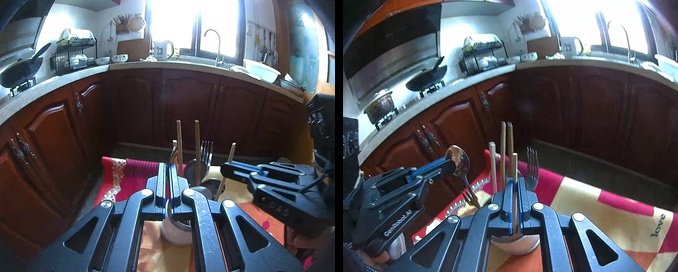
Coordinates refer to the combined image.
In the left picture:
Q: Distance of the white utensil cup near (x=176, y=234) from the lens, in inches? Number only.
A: 6.8
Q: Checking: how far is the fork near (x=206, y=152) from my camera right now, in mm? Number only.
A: 209
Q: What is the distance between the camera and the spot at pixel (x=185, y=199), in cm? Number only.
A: 7.5
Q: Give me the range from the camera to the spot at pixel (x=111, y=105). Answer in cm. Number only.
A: 97.5
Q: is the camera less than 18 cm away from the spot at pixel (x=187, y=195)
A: Yes.
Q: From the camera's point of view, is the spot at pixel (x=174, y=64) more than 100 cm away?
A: No.
